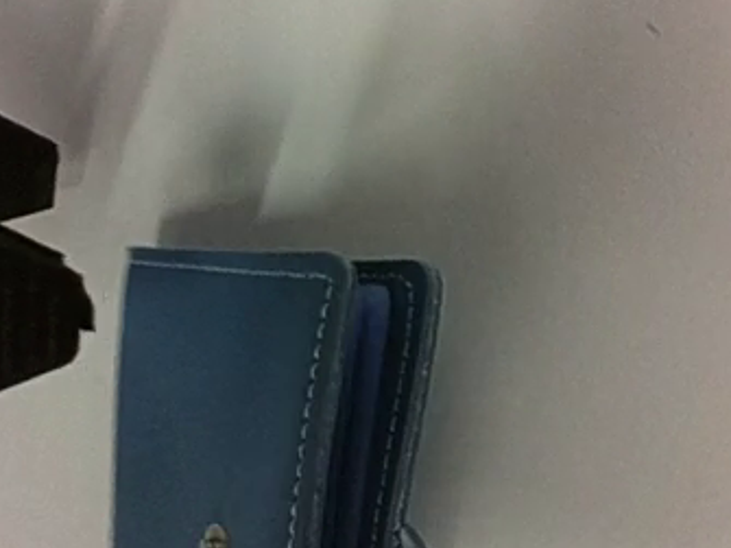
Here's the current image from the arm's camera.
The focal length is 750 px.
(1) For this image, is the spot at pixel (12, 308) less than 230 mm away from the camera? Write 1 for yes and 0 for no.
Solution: 1
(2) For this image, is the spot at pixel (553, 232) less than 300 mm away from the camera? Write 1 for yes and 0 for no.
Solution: 1
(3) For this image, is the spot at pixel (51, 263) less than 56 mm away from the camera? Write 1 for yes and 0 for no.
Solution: 0
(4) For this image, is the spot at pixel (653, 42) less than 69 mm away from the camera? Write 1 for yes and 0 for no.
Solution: 0
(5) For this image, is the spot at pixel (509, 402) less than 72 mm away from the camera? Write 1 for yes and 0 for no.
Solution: 0
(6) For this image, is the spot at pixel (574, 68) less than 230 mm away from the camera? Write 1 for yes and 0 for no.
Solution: 1
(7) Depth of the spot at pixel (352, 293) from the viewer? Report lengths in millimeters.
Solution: About 106 mm.
